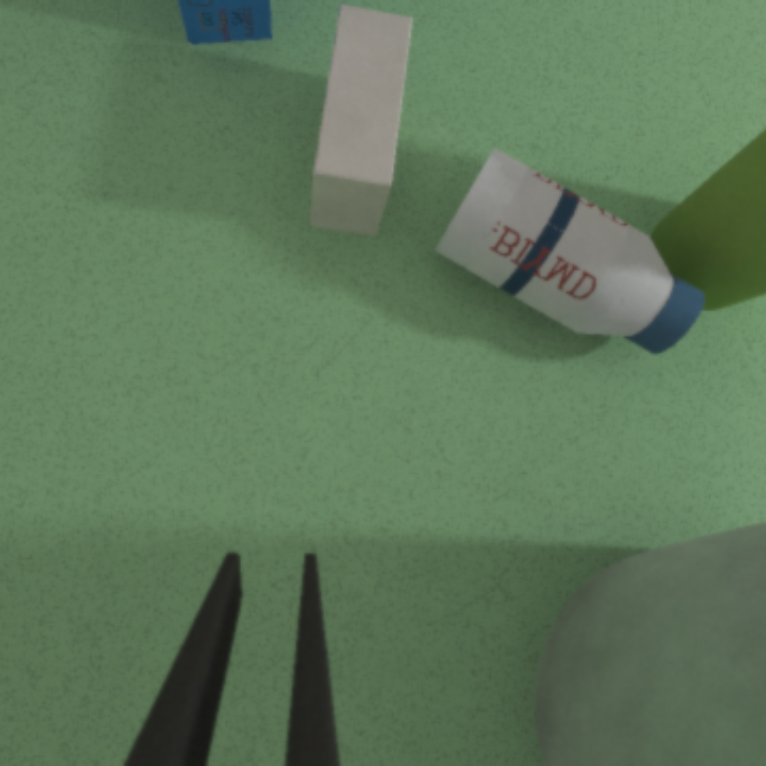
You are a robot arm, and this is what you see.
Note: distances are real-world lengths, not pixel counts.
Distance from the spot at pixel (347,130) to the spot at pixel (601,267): 0.107 m
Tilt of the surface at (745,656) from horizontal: 86°
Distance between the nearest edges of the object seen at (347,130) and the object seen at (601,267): 0.026 m
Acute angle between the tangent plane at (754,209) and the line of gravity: 3°
